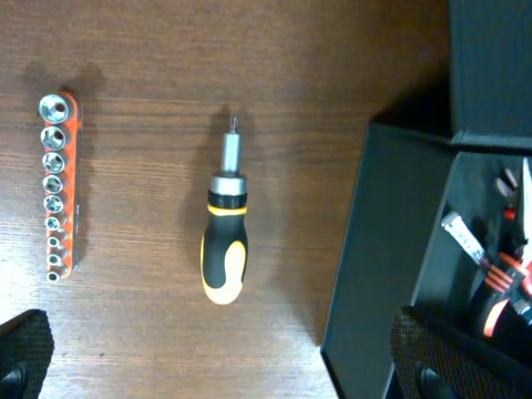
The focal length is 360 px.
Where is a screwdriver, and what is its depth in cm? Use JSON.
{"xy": [225, 239], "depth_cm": 21.8}
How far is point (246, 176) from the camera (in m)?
0.234
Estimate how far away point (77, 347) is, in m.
0.275
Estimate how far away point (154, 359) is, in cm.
28.1
